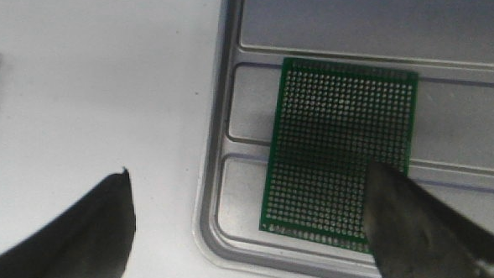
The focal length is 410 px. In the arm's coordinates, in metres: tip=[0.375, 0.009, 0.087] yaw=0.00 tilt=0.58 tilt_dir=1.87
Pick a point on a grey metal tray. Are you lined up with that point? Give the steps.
Grey metal tray: pixel (430, 15)
Spot straight below the gripper: (283, 186)
Offset right in the image ≈ 0.070 m
Offset up in the image ≈ 0.075 m
Image right, in the arm's axes = (cos(yaw), sin(yaw)) = (cos(0.00), sin(0.00)) = (1.000, 0.000)
Image up, in the arm's axes = (-sin(yaw), cos(yaw)) = (0.000, 1.000)
Move = offset right × image right + offset up × image up = 0.070 × (1.000, 0.000) + 0.075 × (0.000, 1.000) = (0.070, 0.075) m
New position = tip + move = (0.375, 0.009) + (0.070, 0.075) = (0.445, 0.084) m
Distance to move = √(0.070² + 0.075²) = 0.103 m
Lined up (within 0.02 m)? 0.103 ≥ 0.02, so no
